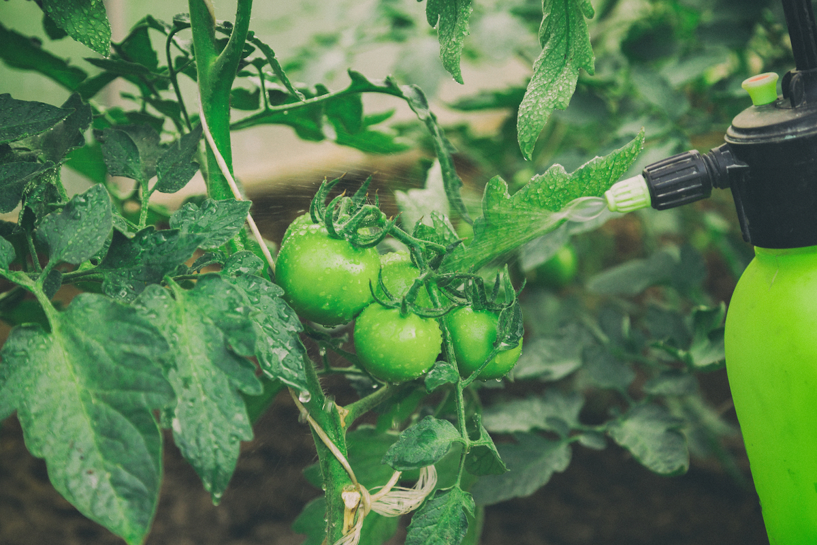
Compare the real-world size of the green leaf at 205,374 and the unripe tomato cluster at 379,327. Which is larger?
unripe tomato cluster
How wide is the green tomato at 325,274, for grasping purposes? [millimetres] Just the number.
57
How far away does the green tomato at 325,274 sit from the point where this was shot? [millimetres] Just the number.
378
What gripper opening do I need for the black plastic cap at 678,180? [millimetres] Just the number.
27
